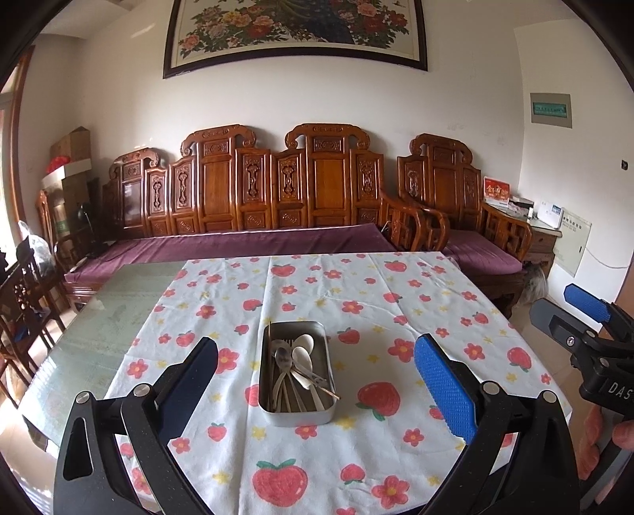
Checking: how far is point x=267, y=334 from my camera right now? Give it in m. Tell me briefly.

About 0.47 meters from the camera.

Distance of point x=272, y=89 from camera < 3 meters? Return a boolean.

true

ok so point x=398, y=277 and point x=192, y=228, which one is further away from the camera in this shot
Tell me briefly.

Point x=192, y=228, by depth.

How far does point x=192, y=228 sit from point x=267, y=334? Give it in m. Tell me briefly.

approx 1.26 meters

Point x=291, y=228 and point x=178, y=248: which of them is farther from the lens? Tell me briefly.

The more distant is point x=291, y=228.

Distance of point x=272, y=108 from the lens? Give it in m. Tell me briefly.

Somewhere near 1.26 meters.

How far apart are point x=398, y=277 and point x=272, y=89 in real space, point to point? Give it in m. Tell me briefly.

Approximately 1.35 meters.

